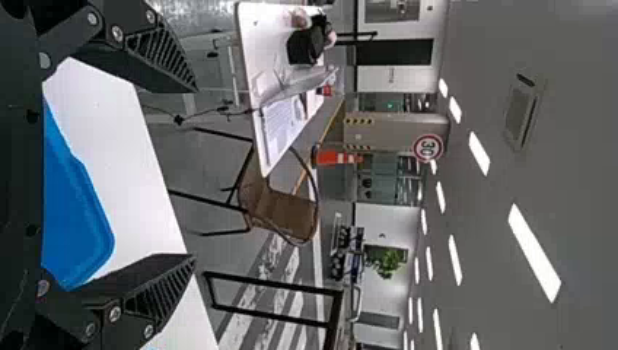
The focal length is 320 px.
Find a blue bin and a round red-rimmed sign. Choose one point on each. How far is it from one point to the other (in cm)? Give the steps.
Blue bin: pixel (77, 236), depth ≈ 35.1 cm
Round red-rimmed sign: pixel (427, 149), depth ≈ 490.2 cm
Offset across the image ≈ 215.0 cm
Depth offset = 490.2 − 35.1 = 455.1 cm
Distance = √(offset across the image² + depth offset²) = √(215.0² + 455.1²) = 503.3 cm
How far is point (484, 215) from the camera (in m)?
4.875
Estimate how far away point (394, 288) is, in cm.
901.1
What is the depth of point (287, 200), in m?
2.079
